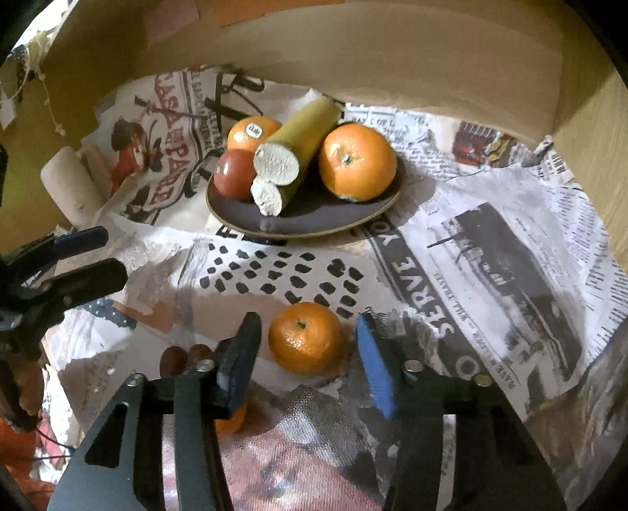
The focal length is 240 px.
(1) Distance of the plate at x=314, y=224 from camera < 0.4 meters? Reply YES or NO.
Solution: YES
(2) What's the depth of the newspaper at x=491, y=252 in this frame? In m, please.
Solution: 0.156 meters
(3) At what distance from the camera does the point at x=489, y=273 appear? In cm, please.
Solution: 14.5 centimeters
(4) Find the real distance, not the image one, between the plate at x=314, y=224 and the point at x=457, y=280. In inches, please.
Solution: 4.5 inches
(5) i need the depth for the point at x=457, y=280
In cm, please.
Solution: 14.8 centimeters
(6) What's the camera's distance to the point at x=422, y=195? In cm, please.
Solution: 20.4 centimeters
